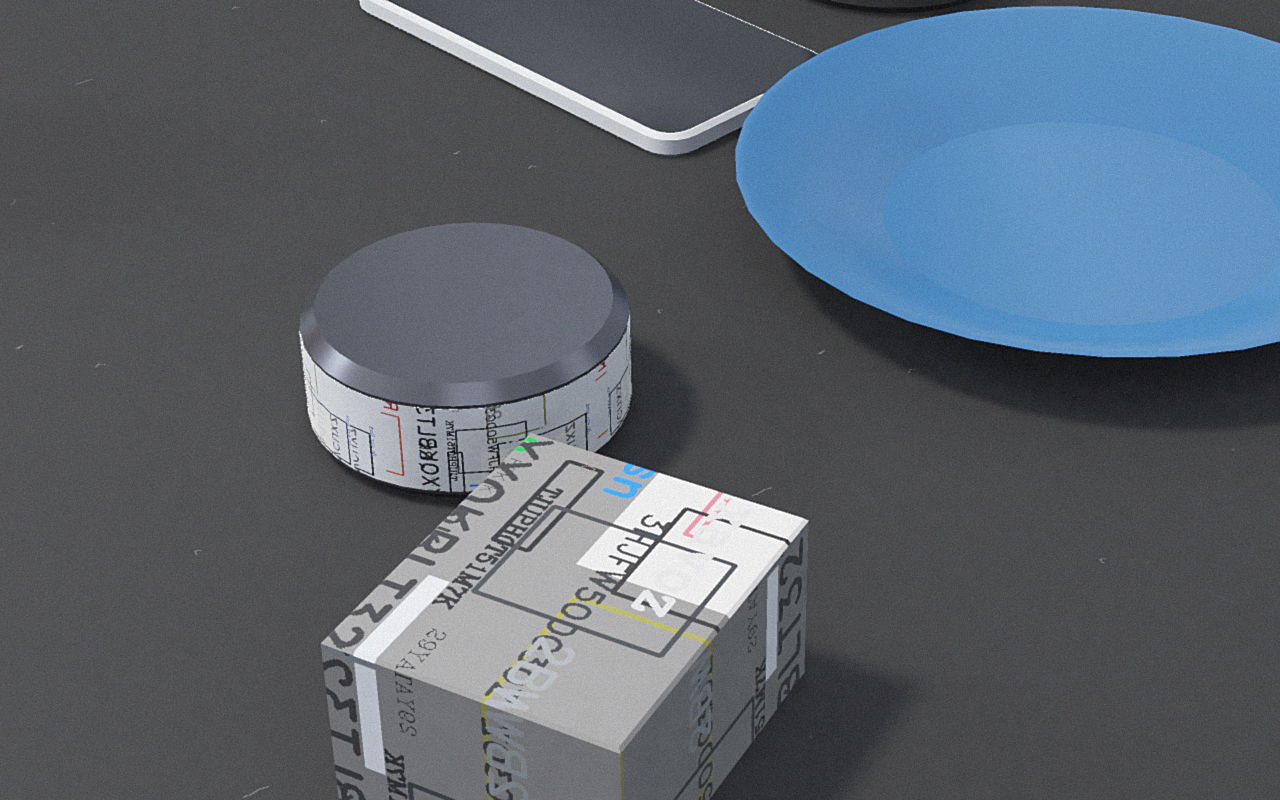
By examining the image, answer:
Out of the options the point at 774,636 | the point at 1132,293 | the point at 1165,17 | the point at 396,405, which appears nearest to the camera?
the point at 774,636

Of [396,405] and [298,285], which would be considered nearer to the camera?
[396,405]

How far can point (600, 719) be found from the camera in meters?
0.497

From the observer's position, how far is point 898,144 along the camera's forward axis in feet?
2.517

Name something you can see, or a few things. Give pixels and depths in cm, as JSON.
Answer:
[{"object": "box", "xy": [571, 640], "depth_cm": 51.7}, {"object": "plate", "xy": [1035, 178], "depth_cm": 75.4}]

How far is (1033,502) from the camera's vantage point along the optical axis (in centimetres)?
62.9

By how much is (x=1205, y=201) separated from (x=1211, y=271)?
0.039 meters

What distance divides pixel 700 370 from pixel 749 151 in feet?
0.281

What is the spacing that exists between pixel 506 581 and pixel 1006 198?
27.0 centimetres

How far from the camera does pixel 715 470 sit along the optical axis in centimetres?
64.2

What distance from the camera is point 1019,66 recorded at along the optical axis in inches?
31.28

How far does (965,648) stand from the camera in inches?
22.95

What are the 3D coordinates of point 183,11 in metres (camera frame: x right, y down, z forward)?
(-0.158, -0.134, 0.866)

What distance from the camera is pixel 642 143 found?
2.551ft

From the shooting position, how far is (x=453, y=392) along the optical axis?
2.013 ft

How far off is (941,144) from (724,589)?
0.917ft

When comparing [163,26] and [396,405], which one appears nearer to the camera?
[396,405]

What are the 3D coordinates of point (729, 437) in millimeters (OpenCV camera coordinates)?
(23, 10, 654)
